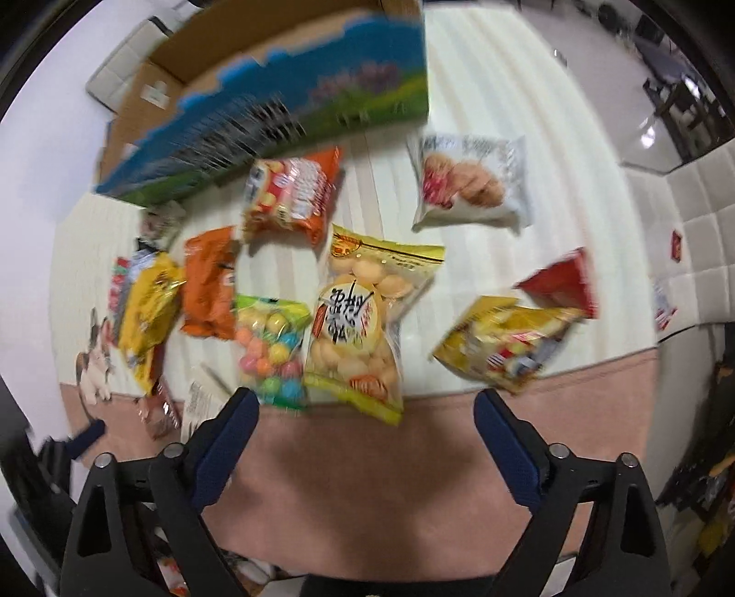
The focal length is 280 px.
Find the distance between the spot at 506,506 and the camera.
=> Somewhere near 0.152m.
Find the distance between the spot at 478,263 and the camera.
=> Somewhere near 0.164m.
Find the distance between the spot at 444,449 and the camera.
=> Somewhere near 0.165m.
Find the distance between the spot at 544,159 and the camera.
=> Somewhere near 0.154m.
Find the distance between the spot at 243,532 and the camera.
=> Somewhere near 0.194m.
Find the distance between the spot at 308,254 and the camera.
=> Somewhere near 0.188m.
